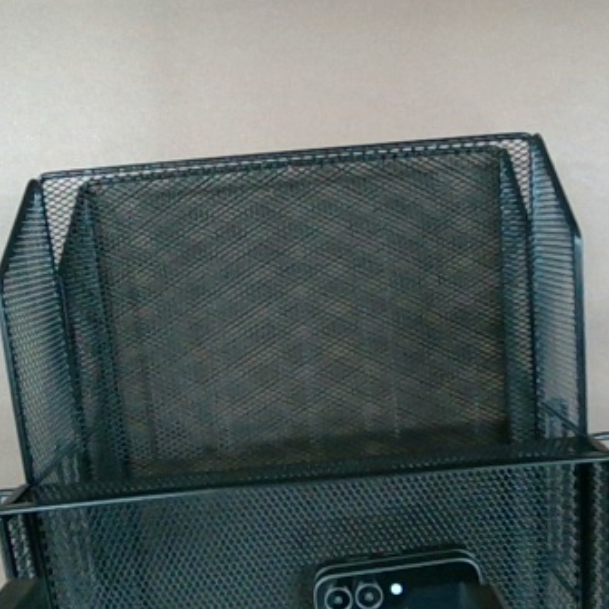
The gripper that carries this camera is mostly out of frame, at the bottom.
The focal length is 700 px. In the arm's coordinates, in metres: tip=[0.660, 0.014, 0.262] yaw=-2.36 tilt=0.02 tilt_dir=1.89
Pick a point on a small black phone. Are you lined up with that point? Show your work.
Small black phone: pixel (386, 606)
Spot straight below the gripper: (287, 385)
Error right in the picture ≈ 0.044 m
Error up in the picture ≈ -0.069 m
Picture right, in the arm's axes = (cos(yaw), sin(yaw)) = (cos(-2.36), sin(-2.36)) = (-0.710, -0.704)
Picture up, in the arm's axes = (-sin(yaw), cos(yaw)) = (0.704, -0.710)
Move = error right * picture right + error up * picture up = 0.044 * (-0.710, -0.704) + (-0.069) * (0.704, -0.710) = (-0.080, 0.018) m
New position = tip + move = (0.660, 0.014) + (-0.080, 0.018) = (0.580, 0.032) m
Length of the move = sqrt((-0.080)^2 + 0.018^2) = 0.082 m
Lined up (within 0.02 m)? 0.082 >= 0.02, so no
